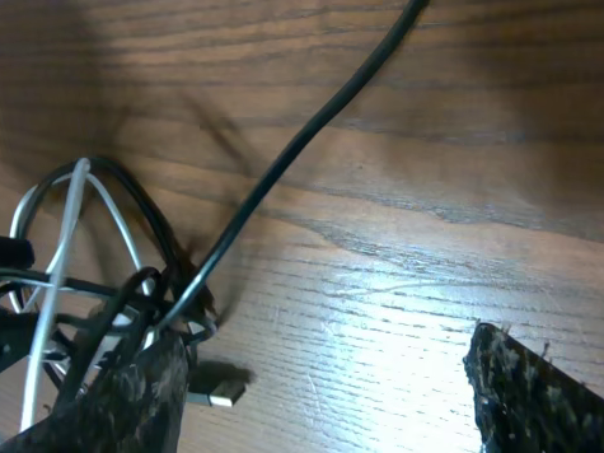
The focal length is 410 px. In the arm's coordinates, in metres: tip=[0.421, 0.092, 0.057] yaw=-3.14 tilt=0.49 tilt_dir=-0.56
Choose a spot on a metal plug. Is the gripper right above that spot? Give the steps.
Metal plug: at (218, 390)
Going straight down, the gripper lands at: (391, 287)
Error right in the image: about -0.078 m
Error up in the image: about -0.061 m
Image right, in the arm's axes = (cos(yaw), sin(yaw)) = (cos(-3.14), sin(-3.14)) = (-1.000, -0.002)
Image up, in the arm's axes = (-sin(yaw), cos(yaw)) = (0.002, -1.000)
Move = error right * image right + error up * image up = -0.078 * (-1.000, -0.002) + (-0.061) * (0.002, -1.000) = (0.078, 0.061) m
Goal = tip + move = (0.421, 0.092) + (0.078, 0.061) = (0.499, 0.153) m
Distance to move = sqrt(0.078^2 + 0.061^2) = 0.099 m
Lined up (within 0.02 m)? 0.099 >= 0.02, so no
